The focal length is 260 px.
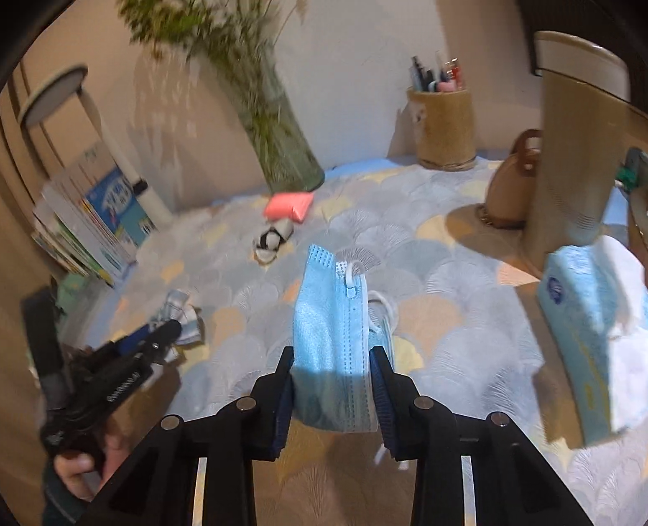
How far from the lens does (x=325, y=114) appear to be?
14.63 inches

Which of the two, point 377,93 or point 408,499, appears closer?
point 408,499

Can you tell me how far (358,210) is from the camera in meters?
0.304

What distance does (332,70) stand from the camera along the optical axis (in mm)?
314

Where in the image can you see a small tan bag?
(512,189)

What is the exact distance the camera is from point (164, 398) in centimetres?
19.9

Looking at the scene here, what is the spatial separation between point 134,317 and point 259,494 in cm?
32.5

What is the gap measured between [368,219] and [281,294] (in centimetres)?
12.8

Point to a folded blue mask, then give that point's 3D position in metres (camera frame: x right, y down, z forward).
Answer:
(332,326), at (0.004, 0.030, 0.119)

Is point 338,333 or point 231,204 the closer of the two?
point 338,333

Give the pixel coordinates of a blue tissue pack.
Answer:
(595, 339)

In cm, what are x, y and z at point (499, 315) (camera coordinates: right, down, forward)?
(13.3, 3.7, 15.9)

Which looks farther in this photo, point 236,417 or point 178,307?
point 178,307

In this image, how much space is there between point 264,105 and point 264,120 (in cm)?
2.4

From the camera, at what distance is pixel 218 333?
239 mm

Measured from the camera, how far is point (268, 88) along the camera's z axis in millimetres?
294

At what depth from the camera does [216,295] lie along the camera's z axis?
0.925ft

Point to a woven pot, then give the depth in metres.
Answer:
[443,126], 0.276 metres

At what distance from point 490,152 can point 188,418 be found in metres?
0.546

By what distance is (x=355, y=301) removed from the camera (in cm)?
13.0

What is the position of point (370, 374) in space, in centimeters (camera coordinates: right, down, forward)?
(2.1, 5.0, 10.7)

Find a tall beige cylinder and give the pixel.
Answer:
[579,138]
